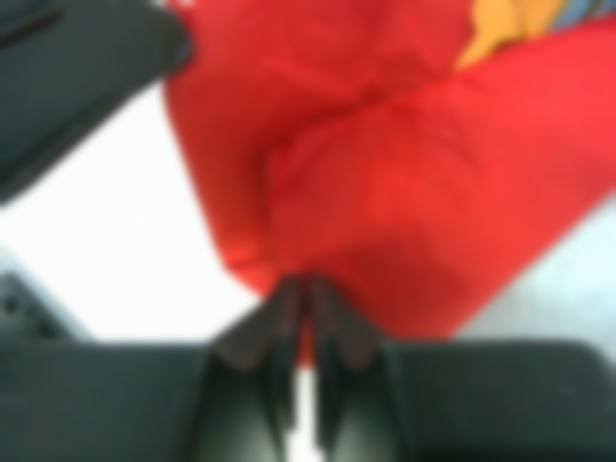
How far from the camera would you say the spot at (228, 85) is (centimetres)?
Approximately 11.5 centimeters.

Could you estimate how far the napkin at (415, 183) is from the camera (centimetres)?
I'd estimate 12.3 centimeters.

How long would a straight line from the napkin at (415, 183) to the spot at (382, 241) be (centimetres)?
They're about 2.2 centimeters apart.

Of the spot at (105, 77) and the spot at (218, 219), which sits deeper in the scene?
I'd go with the spot at (218, 219).

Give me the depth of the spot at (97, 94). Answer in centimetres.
9.1 centimeters or so.

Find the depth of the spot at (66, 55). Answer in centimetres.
About 8.6 centimeters.

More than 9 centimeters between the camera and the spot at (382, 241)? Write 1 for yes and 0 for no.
1

